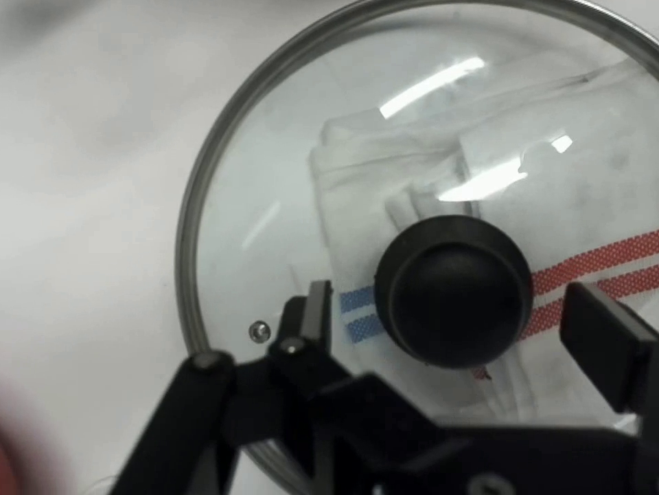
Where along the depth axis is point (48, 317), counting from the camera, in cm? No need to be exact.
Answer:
Point (48, 317) sits about 26 centimeters away.
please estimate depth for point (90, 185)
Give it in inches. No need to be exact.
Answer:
I'd estimate 10 inches.
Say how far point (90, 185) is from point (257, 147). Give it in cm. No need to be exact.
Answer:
Straight line: 9 centimeters.
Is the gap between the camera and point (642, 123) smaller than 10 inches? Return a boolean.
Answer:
True
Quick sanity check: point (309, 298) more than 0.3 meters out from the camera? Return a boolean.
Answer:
False
